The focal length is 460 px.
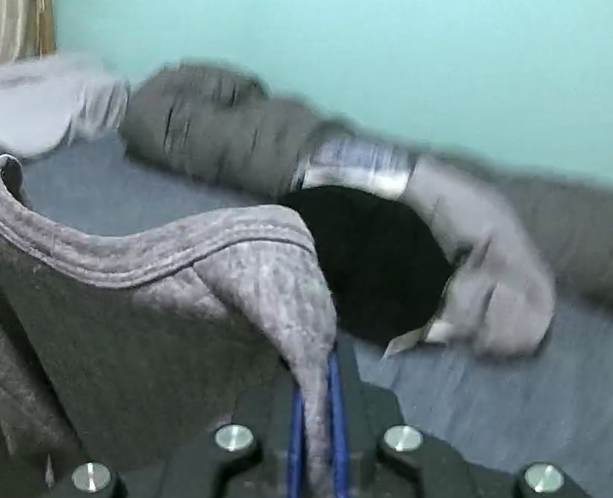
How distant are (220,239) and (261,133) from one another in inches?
38.96

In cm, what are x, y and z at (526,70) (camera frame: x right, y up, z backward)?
(58.3, 46.8, -104.8)

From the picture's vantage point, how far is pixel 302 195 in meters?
0.89

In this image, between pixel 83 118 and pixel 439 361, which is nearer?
pixel 439 361

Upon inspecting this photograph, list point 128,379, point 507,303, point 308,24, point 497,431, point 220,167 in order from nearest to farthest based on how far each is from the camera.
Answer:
point 128,379
point 497,431
point 507,303
point 220,167
point 308,24

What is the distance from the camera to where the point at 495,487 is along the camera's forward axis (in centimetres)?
6.9

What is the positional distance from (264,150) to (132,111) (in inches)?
15.44

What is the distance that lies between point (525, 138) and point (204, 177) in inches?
33.76

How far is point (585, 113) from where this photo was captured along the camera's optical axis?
40.12 inches

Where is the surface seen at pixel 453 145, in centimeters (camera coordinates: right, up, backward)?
(41.2, 28.8, -122.0)

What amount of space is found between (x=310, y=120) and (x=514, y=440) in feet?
2.88

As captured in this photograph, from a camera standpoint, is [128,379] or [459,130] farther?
[459,130]

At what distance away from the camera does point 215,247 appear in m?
0.12

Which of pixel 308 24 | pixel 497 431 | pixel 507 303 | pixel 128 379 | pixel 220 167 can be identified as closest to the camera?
pixel 128 379

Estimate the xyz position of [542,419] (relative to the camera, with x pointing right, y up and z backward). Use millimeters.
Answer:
(365, -270, -612)

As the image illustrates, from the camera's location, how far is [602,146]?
1.03 meters

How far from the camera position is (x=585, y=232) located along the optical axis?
0.86m

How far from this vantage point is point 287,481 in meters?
0.07

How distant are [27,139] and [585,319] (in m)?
1.48

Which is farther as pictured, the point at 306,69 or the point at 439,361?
the point at 306,69

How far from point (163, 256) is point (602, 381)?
2.727ft

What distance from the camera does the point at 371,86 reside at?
1.25 m

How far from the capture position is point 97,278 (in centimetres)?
13.7
